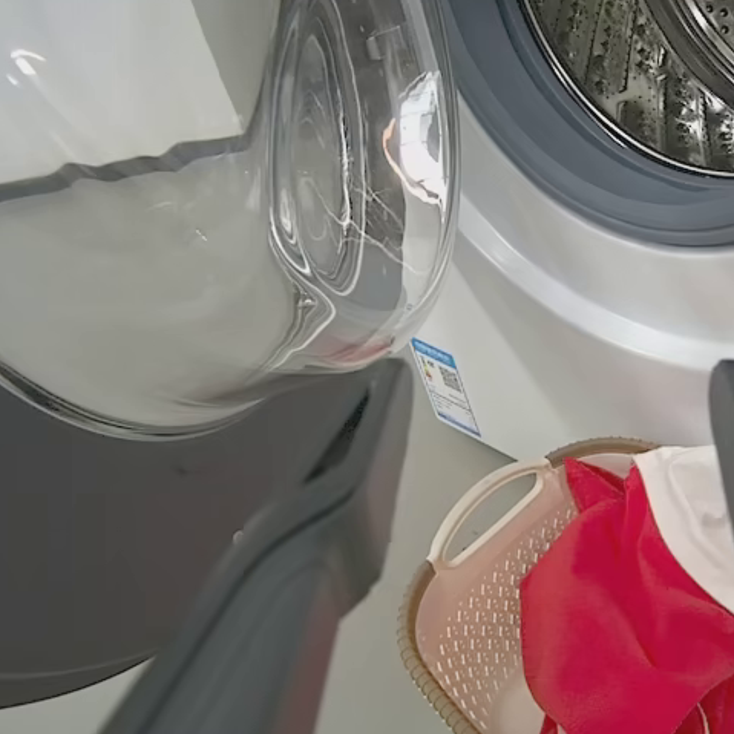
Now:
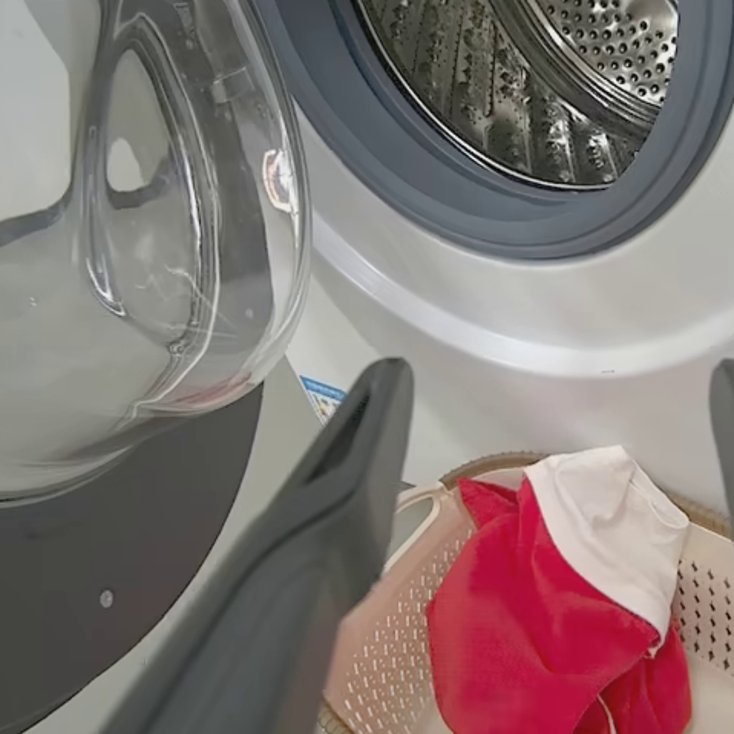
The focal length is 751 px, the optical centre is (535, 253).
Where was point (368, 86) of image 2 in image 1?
[514, 52]
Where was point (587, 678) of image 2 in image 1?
[690, 677]
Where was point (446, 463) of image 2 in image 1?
[552, 442]
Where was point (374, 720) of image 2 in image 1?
[461, 684]
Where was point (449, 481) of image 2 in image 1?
[555, 459]
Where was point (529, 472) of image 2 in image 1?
[638, 461]
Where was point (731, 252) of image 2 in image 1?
out of view
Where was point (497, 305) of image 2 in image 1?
[624, 287]
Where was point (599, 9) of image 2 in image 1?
out of view
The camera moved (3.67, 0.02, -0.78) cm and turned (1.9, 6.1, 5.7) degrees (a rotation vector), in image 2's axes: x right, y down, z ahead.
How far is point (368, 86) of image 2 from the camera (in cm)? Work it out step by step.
In image 1: (514, 52)
Lens distortion: small
Corrected for the turn = (514, 52) rotated by (-1.9, -6.1, -5.7) degrees = (415, 84)
Disparity in x = 415 - 368 = 47 px
Pixels from centre = 415 - 535 = -120 px
Depth = (focal length * move right - pixels from centre * move ahead) / disparity = (751 * 3.67 - (-120) * (-0.78)) / 47 = (2756.17 - 93.6) / 47 = 2662.57 / 47 = 56.7 cm
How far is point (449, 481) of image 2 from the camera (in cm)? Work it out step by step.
In image 1: (555, 459)
Lens distortion: small
Corrected for the turn = (555, 459) rotated by (-1.9, -6.1, -5.7) degrees = (497, 487)
Disparity in x = 497 - 449 = 48 px
Pixels from centre = 497 - 535 = -38 px
Depth = (focal length * move right - pixels from centre * move ahead) / disparity = (751 * 3.67 - (-38) * (-0.78)) / 48 = (2756.17 - 29.64) / 48 = 2726.53 / 48 = 56.8 cm
